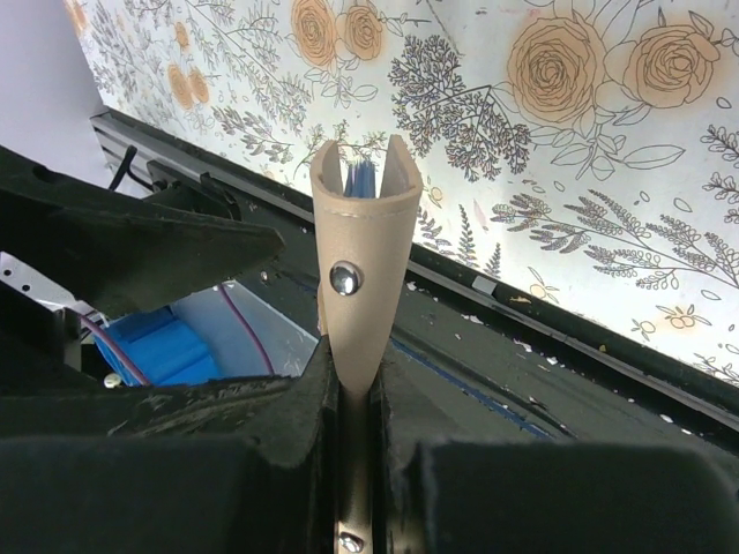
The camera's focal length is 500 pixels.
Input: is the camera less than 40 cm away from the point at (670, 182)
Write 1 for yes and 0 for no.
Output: 1
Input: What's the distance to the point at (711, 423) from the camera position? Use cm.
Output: The depth is 21.5 cm.
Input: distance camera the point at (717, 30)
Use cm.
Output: It's roughly 15.1 cm from the lens.
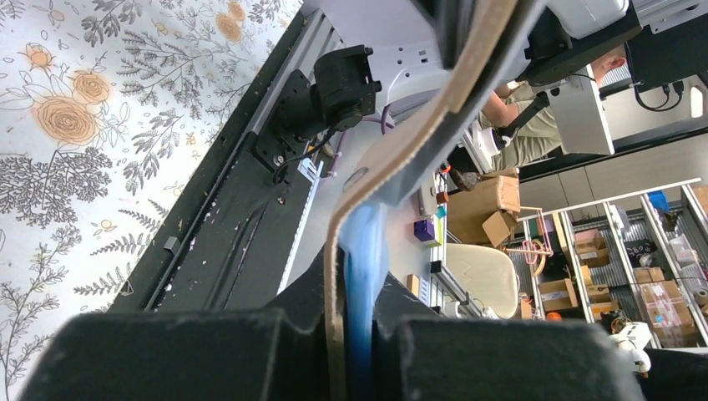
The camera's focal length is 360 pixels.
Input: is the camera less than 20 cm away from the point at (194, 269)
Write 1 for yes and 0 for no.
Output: 0
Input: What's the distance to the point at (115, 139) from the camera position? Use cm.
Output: The depth is 32.1 cm.
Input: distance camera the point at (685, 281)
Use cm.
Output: It's roughly 316.2 cm from the lens.
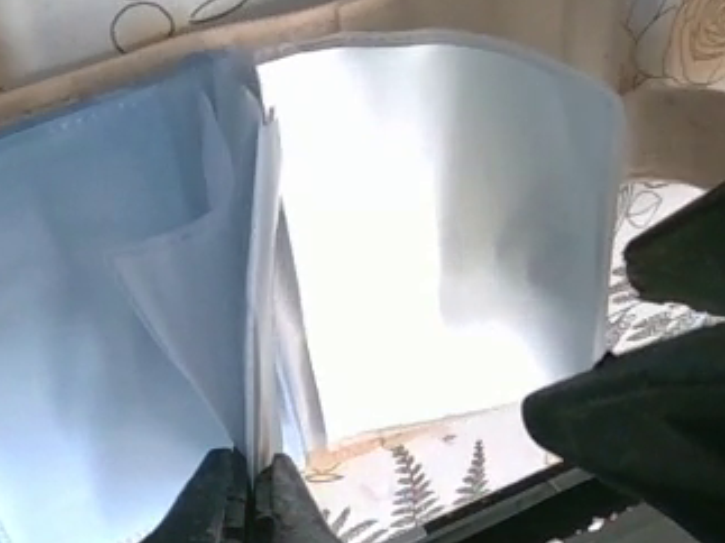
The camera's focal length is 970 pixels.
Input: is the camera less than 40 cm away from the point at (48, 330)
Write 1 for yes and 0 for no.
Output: 1
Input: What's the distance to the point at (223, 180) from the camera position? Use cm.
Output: The depth is 16.5 cm.
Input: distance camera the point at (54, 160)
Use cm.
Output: It's roughly 15.3 cm from the lens.
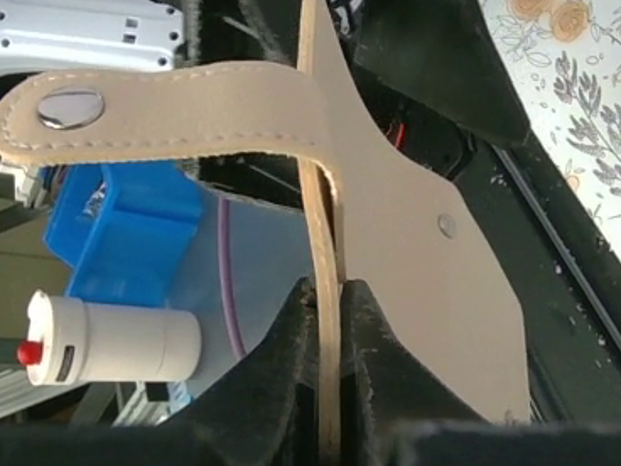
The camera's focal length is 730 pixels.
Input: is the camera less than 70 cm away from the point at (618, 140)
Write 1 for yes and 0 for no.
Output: 1
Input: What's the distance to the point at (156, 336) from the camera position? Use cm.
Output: The depth is 76.7 cm.
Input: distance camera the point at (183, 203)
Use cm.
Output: It's roughly 82.0 cm from the lens.
